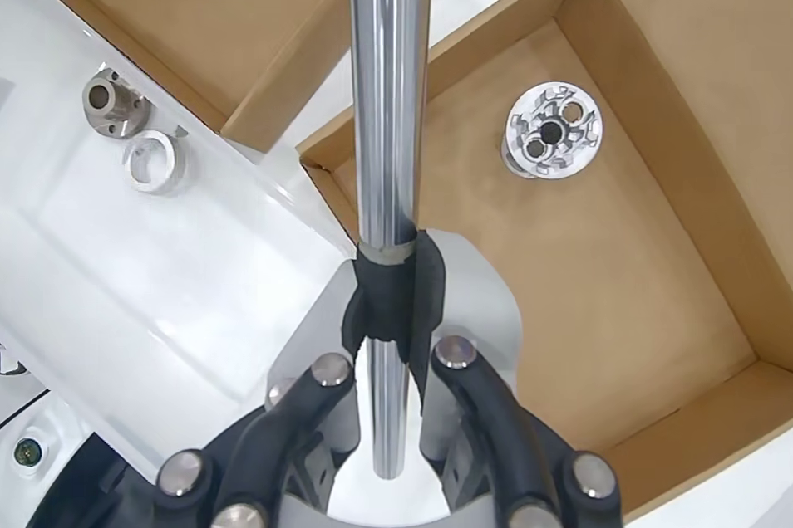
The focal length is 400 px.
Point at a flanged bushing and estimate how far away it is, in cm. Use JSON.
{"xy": [112, 105], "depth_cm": 29.4}
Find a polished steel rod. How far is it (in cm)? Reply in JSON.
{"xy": [382, 54], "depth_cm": 8.2}
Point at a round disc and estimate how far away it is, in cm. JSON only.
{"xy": [554, 133], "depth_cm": 24.1}
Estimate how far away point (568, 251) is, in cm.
30.5
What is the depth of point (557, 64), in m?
0.295
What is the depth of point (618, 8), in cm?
22.3
